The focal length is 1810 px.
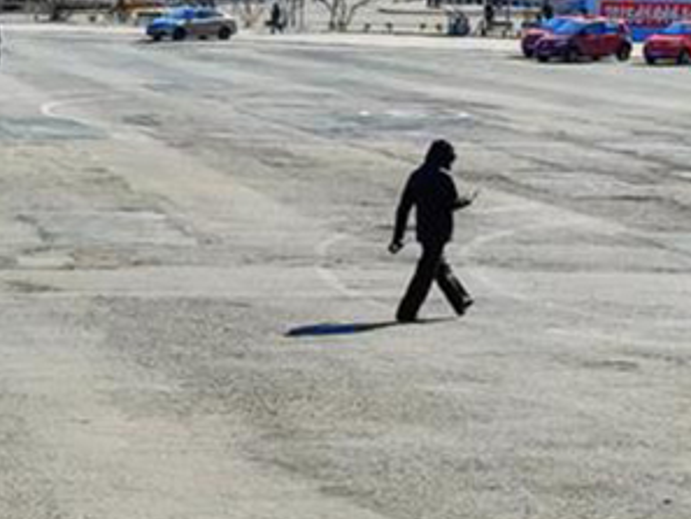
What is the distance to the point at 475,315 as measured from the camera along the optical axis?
14276mm

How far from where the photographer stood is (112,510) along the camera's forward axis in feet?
26.6

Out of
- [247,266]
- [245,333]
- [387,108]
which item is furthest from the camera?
[387,108]

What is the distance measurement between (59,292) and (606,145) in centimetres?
1632

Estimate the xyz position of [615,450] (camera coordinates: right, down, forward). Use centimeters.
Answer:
(140, 99, 955)

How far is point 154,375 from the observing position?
11348 mm

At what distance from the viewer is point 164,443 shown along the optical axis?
31.1ft

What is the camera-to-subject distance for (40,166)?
24757 millimetres

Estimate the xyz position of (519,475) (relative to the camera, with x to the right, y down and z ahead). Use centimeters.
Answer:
(85, 106, 895)

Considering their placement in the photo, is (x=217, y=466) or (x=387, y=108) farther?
(x=387, y=108)

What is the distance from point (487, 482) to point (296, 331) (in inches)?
182

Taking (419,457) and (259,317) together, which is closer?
(419,457)

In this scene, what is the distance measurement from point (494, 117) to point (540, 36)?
25674 mm

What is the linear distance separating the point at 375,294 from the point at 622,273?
2702 mm

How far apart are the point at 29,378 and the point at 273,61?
45.2 metres

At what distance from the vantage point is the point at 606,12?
262ft

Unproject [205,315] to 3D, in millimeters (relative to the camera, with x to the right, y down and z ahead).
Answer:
(-1072, 430, 13906)

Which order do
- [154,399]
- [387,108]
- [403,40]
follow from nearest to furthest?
[154,399] < [387,108] < [403,40]

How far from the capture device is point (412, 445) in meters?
9.56

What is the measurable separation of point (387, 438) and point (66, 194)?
12.8 metres

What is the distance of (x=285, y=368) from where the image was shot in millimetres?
11680

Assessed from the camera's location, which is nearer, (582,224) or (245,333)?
(245,333)

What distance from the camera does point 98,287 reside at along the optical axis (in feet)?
49.9
